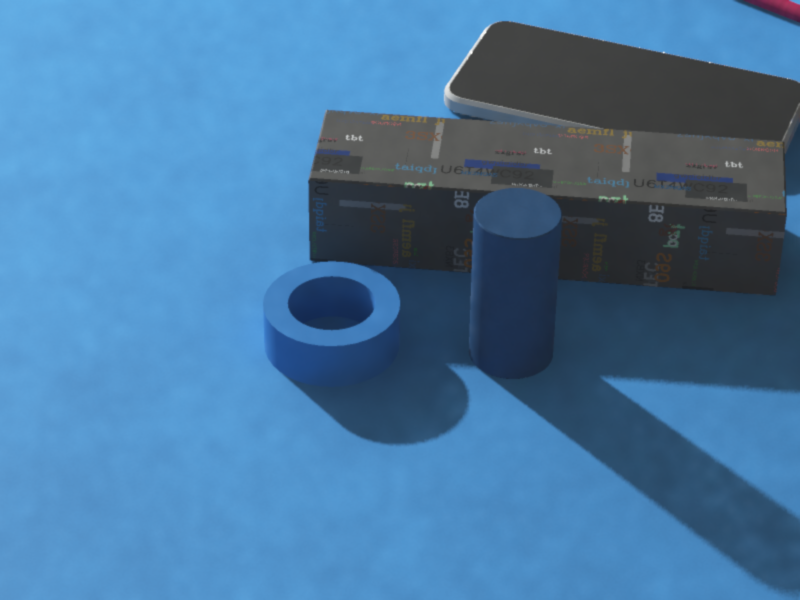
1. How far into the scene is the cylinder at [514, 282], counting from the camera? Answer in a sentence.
The camera is 0.813 meters from the cylinder at [514, 282].
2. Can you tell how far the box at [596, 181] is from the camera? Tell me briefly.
Close to 0.871 meters.
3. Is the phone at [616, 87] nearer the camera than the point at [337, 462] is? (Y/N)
N
